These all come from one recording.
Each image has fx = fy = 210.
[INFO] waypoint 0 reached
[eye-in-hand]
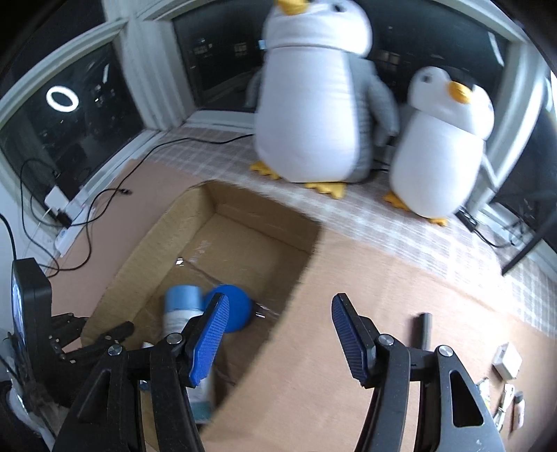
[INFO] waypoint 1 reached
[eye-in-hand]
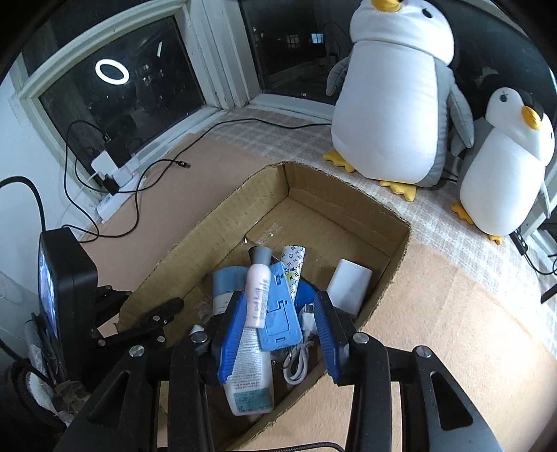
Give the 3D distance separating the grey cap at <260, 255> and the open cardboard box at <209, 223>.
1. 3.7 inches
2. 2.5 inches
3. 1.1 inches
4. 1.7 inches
2
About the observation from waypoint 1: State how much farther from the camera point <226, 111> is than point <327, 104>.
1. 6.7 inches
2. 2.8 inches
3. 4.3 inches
3
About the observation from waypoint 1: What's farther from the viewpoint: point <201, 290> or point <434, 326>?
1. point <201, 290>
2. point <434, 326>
1
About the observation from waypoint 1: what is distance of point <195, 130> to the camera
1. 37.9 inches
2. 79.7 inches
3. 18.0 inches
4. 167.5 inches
3
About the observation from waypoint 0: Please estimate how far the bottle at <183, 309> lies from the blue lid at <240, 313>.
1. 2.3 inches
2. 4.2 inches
1
